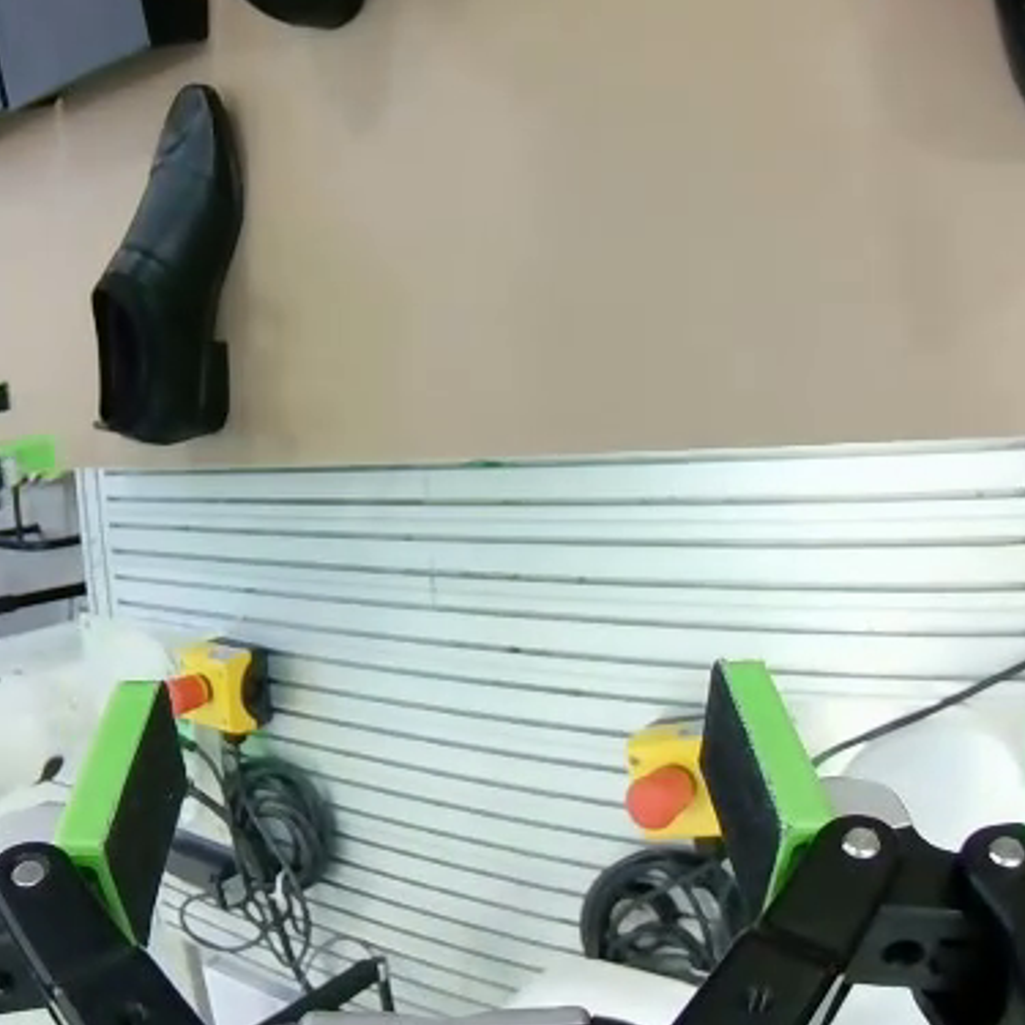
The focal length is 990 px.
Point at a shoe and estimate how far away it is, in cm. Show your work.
Position in the image: (157, 296)
Edges: (112, 260), (227, 268)
Apparent size = √((227 - 112)² + (268 - 260)²) = 115 px
Physical size ≈ 8.5 cm
Distance = focal length · physical size / apparent size = 990 · 8.5 / 115 = 73.2 cm
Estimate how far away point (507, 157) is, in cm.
59.1
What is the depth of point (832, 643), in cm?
62.2
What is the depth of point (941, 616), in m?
0.57
